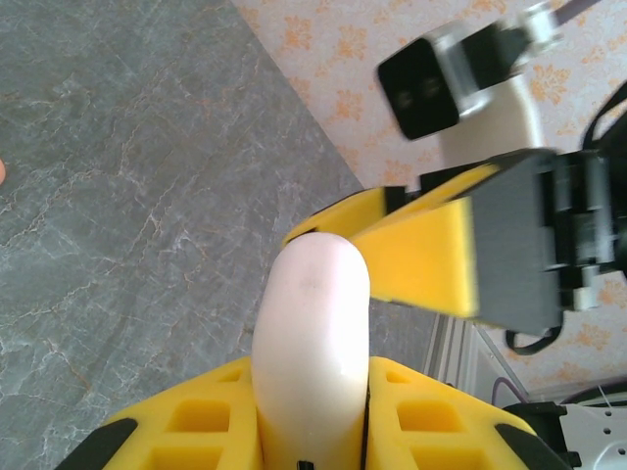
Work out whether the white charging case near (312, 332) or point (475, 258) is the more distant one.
point (475, 258)
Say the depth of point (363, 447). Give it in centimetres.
6.9
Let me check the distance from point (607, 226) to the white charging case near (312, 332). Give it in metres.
0.136
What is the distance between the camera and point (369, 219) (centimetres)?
18.6
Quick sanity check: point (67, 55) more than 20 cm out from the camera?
Yes
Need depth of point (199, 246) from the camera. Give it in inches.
13.7
